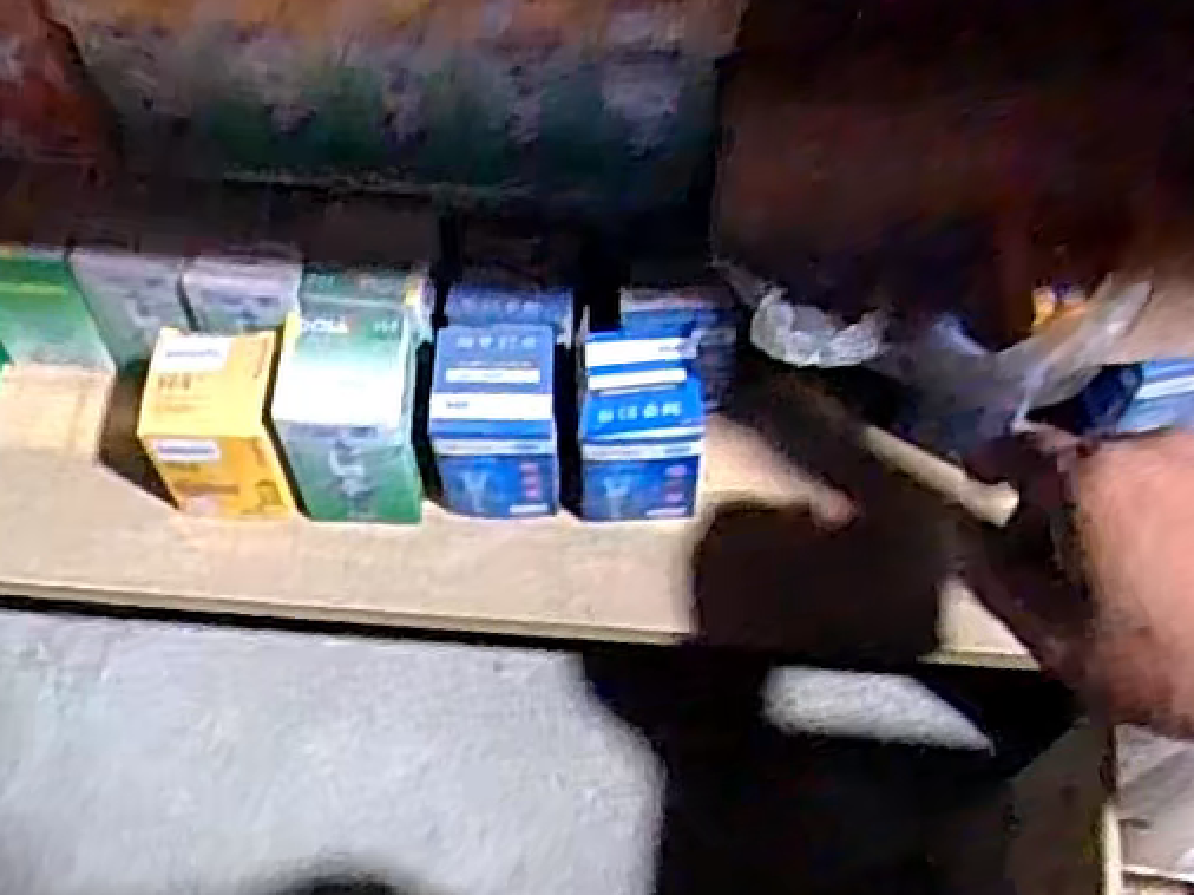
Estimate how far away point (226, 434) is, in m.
0.519
